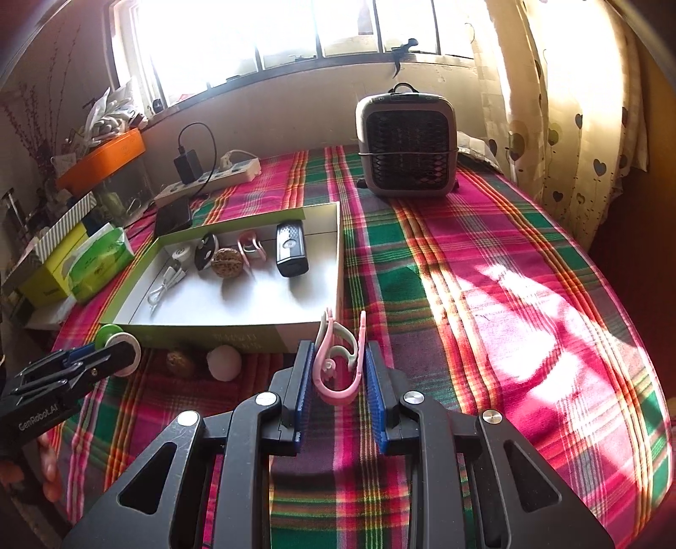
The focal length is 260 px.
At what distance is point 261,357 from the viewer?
7.10 inches

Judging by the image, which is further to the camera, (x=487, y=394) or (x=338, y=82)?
(x=338, y=82)

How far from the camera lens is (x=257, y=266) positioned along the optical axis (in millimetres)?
254

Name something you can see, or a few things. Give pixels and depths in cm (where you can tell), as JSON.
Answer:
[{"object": "pink clip", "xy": [340, 362]}, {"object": "white knob", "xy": [223, 360], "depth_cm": 15.8}, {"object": "small grey heater", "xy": [405, 148], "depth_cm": 26.1}, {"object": "curtain", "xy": [570, 105]}, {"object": "plaid cloth", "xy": [485, 275], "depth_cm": 20.3}]

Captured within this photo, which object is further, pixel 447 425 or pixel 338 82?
pixel 338 82

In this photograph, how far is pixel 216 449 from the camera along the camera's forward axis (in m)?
0.061

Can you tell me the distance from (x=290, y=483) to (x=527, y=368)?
0.550 feet

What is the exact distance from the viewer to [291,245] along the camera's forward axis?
0.763 ft

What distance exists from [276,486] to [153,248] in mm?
300

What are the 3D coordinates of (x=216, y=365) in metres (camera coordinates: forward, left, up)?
(0.155, 0.080, -0.055)

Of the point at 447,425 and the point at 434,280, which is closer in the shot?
the point at 447,425

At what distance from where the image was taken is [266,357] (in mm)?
180

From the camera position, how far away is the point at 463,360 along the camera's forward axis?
15.4cm

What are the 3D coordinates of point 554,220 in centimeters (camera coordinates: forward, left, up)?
(24.8, -29.1, 8.4)

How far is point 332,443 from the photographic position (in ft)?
0.431

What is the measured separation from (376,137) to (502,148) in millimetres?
346

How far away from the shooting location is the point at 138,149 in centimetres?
45.8

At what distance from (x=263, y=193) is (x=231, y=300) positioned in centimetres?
22.5
